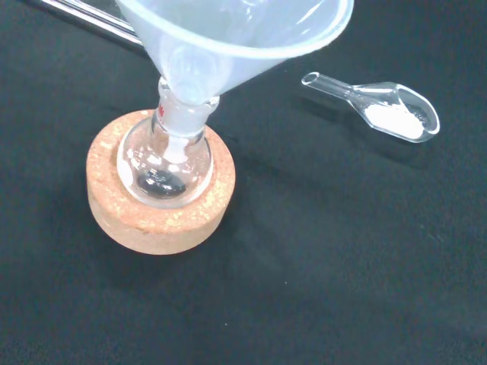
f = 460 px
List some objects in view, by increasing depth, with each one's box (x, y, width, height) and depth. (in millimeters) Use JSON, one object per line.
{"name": "glass round-bottom flask", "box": [117, 79, 102, 129], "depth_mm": 231}
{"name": "glass weighing funnel", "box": [301, 72, 139, 71], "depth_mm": 344}
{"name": "white powder", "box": [364, 105, 60, 35], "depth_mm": 347}

